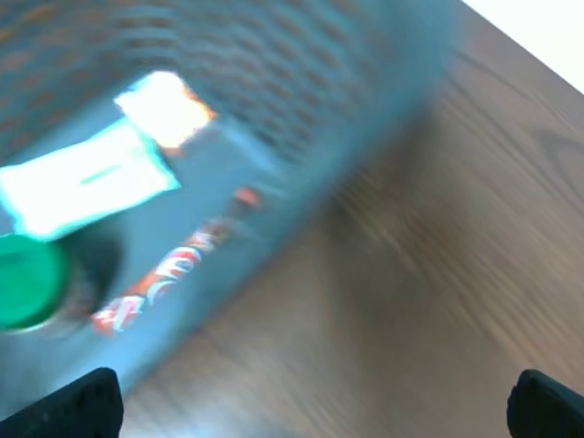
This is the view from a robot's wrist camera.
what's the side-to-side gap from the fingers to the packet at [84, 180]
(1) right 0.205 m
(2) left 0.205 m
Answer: 2
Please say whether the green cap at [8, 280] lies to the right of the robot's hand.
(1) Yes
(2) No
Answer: 2
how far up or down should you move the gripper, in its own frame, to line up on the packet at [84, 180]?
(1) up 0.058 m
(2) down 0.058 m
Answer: 2
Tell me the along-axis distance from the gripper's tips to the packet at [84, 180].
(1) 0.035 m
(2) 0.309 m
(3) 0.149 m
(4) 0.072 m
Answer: 2
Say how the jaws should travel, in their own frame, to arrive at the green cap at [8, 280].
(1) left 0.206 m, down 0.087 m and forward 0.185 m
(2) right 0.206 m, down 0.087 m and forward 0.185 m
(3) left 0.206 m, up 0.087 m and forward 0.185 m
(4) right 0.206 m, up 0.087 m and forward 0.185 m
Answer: 1
